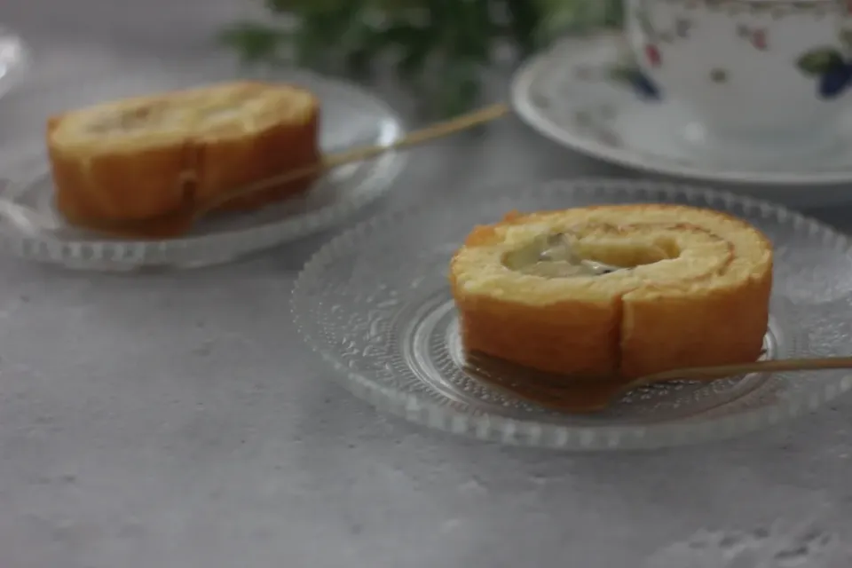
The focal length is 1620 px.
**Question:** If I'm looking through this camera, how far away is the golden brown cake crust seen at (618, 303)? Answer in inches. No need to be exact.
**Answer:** 17 inches

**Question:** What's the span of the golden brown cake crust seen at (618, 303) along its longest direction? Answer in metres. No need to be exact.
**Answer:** 0.08 metres

